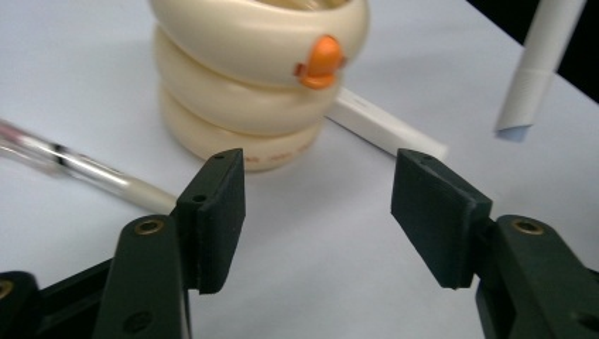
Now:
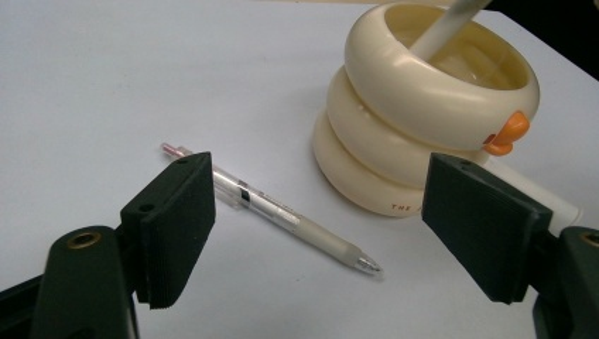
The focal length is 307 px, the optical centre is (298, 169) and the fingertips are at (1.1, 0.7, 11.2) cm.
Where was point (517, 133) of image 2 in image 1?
[330, 60]
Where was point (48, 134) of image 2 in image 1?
out of view
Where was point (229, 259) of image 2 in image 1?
[37, 233]
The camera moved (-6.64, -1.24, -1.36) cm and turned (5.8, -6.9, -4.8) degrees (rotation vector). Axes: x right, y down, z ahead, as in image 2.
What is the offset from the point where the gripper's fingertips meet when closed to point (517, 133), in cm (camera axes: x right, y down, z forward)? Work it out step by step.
In image 1: (330, 60)
Lens distortion: small
Corrected for the turn = (330, 60) rotated by (-5.8, 6.9, 4.8) degrees = (374, 96)
Parallax in x = 374 - 517 = -143 px
Pixels from centre = 374 - 298 = 76 px
Depth = (focal length · move right - pixels from centre · move ahead) / parallax = (307 · (-6.64) - 76 · (-1.36)) / (-143) = (-2038.48 - (-103.36)) / (-143) = -1935.12 / (-143) = 13.5 cm
Right of the camera ≈ 9.8 cm
Down from the camera ≈ -1.6 cm
From the fingertips = (right, down, depth) - fingertips = (9.8, -1.6, 13.5) - (1.1, 0.7, 11.2) = (8.7, -2.3, 2.3) cm
Is that point where the fingertips would close? no
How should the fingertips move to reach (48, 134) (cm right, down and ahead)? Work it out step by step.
In image 1: out of view, so can't triangulate
Estimated depth ≈ 17.7 cm
Right of the camera ≈ -14.6 cm
Down from the camera ≈ -2.0 cm
From the fingertips = (right, down, depth) - fingertips = (-14.6, -2.0, 17.7) - (1.1, 0.7, 11.2) = (-15.7, -2.7, 6.5) cm
Is that point where the fingertips would close? no
